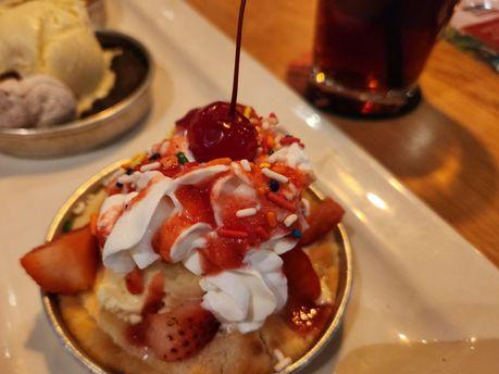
Any idea how wide the dessert in skillet at column 199, row 257 is? No need to be exact.
Approx. 4 inches

Is the swirl of whipped cream at column 222, row 286 more than 5.5 inches in width? Yes or no?
No

will need to grip the strawberry slice on cookie at column 64, row 262, how wide is it
No need to be exact.
Approx. 1 inch

Can you tell how far the strawberry slice on cookie at column 64, row 262 is from the camera? No need to be exact.
Approx. 10 inches

Say the depth of the swirl of whipped cream at column 222, row 286. No need to be exact.
Approx. 9 inches

